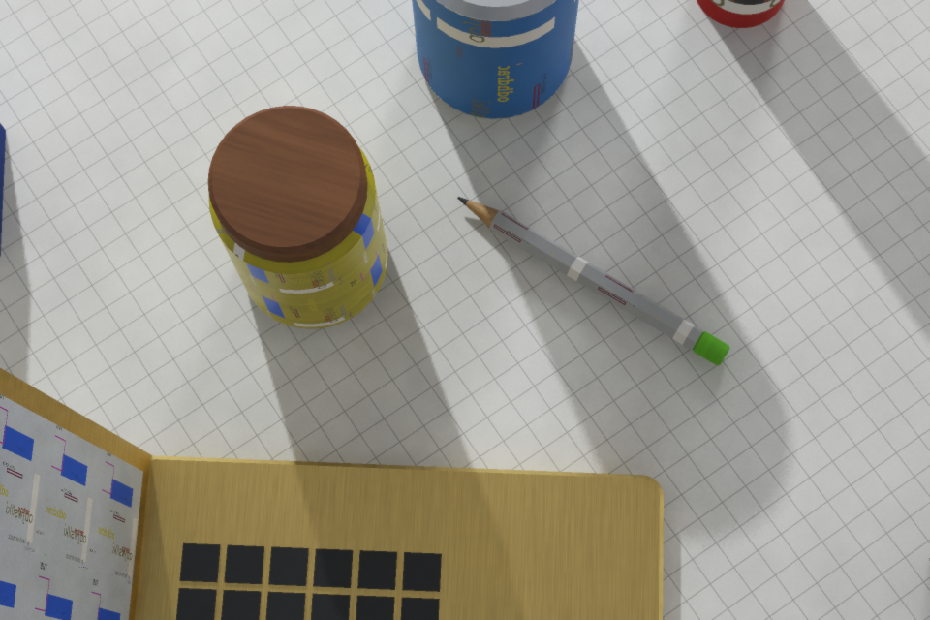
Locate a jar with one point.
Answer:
(298,216)

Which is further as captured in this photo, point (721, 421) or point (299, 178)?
point (721, 421)

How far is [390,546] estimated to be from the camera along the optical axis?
2.208 ft

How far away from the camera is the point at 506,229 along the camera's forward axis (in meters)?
0.71

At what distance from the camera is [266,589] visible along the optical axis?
66.9 cm

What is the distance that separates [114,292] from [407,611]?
7.86 inches

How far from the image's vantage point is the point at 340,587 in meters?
0.67

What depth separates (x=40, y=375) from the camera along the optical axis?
708 mm

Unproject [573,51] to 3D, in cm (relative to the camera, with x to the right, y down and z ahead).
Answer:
(5.2, -12.3, 74.9)

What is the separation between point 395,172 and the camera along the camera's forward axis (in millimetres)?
733

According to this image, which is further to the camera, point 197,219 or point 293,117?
point 197,219

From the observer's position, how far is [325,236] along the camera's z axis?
2.003 ft

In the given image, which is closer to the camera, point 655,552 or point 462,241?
point 655,552

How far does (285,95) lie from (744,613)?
1.042 feet

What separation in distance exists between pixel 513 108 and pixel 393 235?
0.08 m

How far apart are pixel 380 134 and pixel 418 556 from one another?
201 mm

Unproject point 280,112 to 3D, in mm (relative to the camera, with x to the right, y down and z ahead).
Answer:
(-73, -78, 625)

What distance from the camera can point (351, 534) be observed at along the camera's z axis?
67.5 cm
